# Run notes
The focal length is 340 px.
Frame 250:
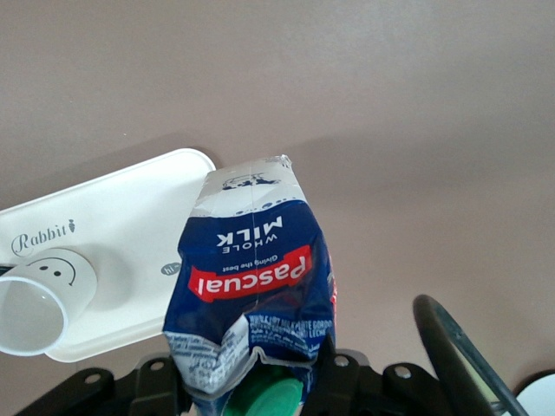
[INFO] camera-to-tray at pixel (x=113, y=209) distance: 401 mm.
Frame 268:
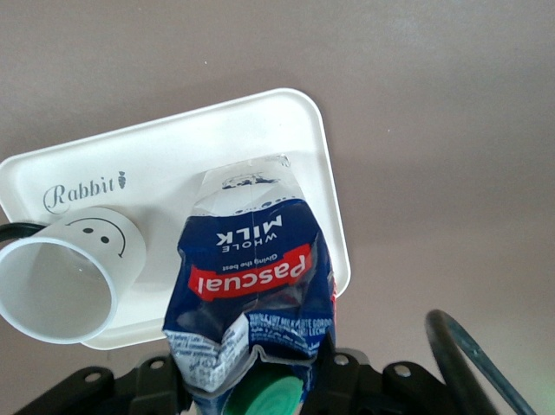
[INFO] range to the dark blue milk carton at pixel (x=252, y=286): 119 mm.
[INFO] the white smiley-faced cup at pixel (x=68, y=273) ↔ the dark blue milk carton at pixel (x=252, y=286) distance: 274 mm.
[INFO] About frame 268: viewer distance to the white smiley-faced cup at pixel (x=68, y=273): 315 mm.
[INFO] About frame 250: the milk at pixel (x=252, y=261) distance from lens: 134 mm.
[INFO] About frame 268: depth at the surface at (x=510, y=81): 298 mm.
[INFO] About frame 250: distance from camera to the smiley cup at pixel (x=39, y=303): 408 mm.
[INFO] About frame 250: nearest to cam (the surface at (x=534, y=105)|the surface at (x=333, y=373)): The surface at (x=333, y=373).
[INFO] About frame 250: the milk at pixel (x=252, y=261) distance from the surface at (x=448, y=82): 373 mm.
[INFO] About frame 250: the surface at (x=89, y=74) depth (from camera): 361 mm.
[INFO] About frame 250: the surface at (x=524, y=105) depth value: 407 mm.
